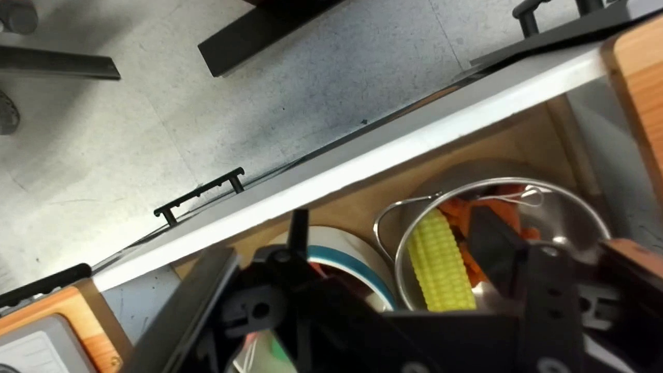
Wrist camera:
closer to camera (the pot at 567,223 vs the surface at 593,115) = the surface at 593,115
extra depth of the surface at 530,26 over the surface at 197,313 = 0.331 m
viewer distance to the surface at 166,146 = 0.876 m
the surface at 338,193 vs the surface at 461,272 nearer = the surface at 461,272
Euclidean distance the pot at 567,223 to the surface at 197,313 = 0.235 m
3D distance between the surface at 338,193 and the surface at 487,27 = 0.544 m
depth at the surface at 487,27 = 0.663 m
